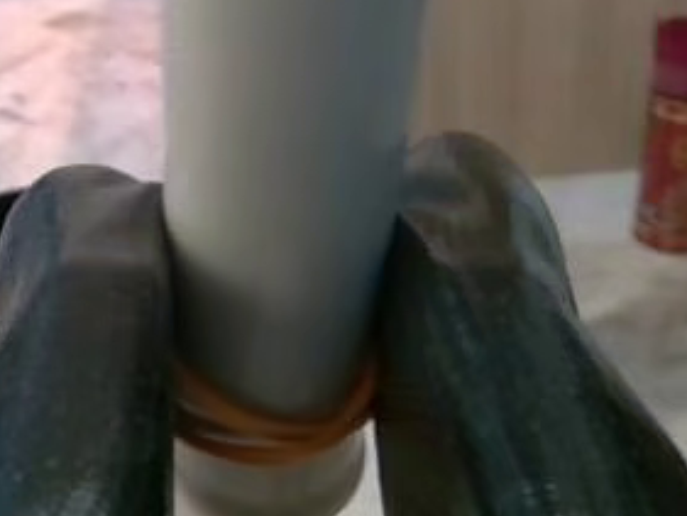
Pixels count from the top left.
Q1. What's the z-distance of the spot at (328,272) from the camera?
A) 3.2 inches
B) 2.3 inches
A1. A

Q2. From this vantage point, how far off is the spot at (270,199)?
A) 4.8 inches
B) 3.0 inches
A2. B

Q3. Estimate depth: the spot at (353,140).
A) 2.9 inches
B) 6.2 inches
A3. A

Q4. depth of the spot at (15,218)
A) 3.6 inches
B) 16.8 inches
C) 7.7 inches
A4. A

